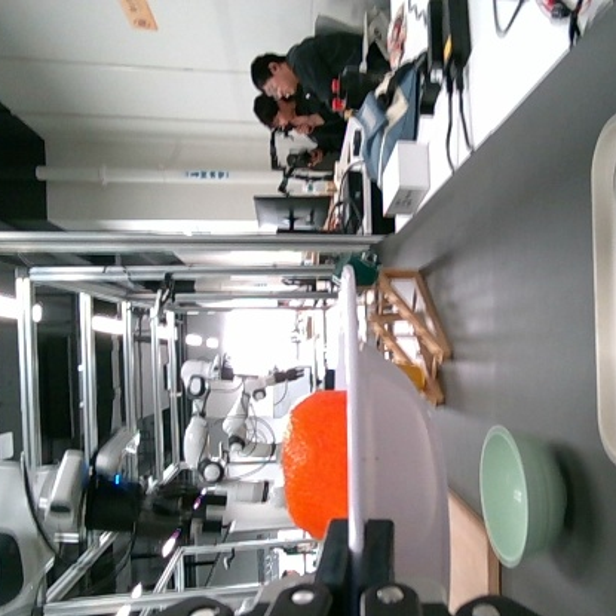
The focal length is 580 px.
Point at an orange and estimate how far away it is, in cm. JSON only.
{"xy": [316, 465], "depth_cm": 22.3}
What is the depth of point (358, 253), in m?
1.506
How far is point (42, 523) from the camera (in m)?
0.677
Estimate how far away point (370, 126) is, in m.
1.265
